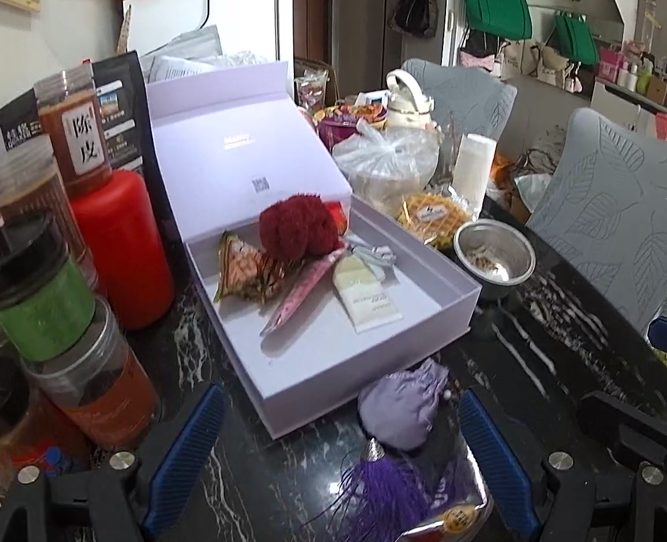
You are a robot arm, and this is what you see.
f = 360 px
With the light purple cloth pouch at pixel (405,409) set to zero depth, the box at pixel (433,284) sits at 13.0 centimeters.
Measured from the camera, the closer of the dark purple tassel at pixel (383,502) and the fluffy dark red ball at pixel (302,225) is the dark purple tassel.
Checking the black marble table at pixel (532,339) against the big red bottle at pixel (118,246), the one with less depth is the big red bottle.
Measured point to point, the dark purple tassel at pixel (383,502) and the fluffy dark red ball at pixel (302,225) are 25.0 centimeters apart.
The camera sees the pale cream packet at pixel (366,295) at a depth of 36.8 centimeters.
Between pixel (249,266) and pixel (343,37), the object deeper in the scene is pixel (343,37).
Between pixel (382,151) and pixel (489,68), the greater distance from the camera belongs to pixel (489,68).
